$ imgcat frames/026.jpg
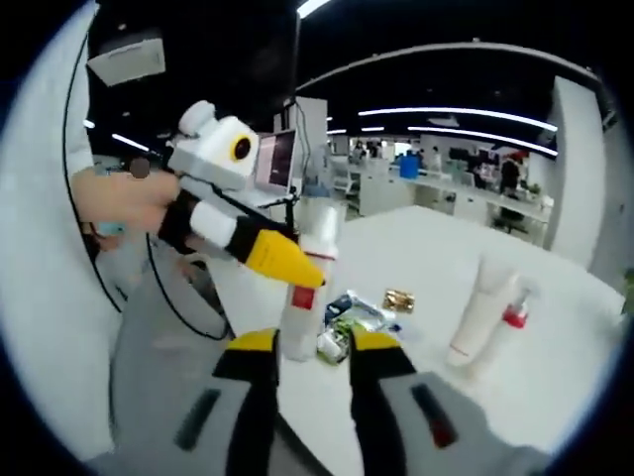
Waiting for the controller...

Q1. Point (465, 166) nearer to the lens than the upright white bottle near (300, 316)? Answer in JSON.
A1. {"answer": false}

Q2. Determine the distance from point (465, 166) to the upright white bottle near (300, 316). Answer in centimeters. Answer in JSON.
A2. {"answer_cm": 533.6}

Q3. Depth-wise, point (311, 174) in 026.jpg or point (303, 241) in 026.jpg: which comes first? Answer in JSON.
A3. {"answer": "point (303, 241) in 026.jpg"}

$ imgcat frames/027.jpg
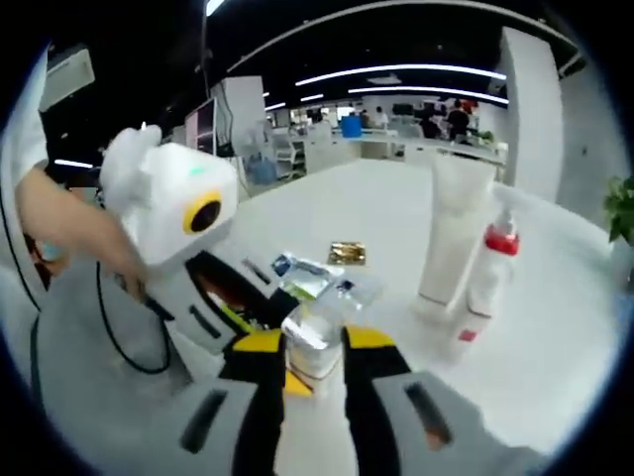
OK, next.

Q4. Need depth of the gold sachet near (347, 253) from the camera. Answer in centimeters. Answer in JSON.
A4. {"answer_cm": 35.9}

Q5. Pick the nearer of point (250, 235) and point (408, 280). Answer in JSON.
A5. {"answer": "point (408, 280)"}

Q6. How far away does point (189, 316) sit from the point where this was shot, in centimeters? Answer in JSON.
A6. {"answer_cm": 10.5}

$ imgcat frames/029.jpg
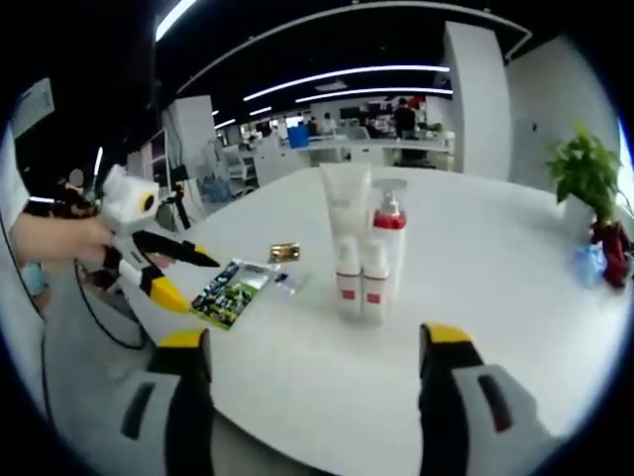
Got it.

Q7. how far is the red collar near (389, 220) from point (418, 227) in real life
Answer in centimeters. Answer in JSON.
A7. {"answer_cm": 28.0}

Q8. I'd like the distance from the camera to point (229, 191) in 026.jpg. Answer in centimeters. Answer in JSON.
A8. {"answer_cm": 19.0}

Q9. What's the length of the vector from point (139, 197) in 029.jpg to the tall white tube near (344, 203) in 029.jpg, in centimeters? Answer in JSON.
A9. {"answer_cm": 25.0}

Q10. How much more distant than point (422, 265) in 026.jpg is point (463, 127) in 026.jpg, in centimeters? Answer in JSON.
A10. {"answer_cm": 322.6}

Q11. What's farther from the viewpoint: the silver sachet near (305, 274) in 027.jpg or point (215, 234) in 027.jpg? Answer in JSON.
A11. {"answer": "silver sachet near (305, 274) in 027.jpg"}

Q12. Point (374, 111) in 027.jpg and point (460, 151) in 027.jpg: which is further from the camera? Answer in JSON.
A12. {"answer": "point (374, 111) in 027.jpg"}

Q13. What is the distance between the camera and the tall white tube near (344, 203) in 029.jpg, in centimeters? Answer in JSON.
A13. {"answer_cm": 24.0}

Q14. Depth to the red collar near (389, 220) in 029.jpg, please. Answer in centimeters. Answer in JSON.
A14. {"answer_cm": 21.8}

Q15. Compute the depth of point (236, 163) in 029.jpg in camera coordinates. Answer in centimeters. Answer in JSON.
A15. {"answer_cm": 334.5}

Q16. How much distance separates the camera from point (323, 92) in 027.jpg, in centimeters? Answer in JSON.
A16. {"answer_cm": 458.2}

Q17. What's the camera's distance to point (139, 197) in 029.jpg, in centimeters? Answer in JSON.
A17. {"answer_cm": 17.5}

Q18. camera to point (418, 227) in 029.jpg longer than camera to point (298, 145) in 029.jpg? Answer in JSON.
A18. {"answer": false}

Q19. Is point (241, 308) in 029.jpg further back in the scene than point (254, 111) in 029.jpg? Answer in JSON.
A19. {"answer": false}

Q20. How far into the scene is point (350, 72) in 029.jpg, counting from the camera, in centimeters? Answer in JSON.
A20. {"answer_cm": 371.8}

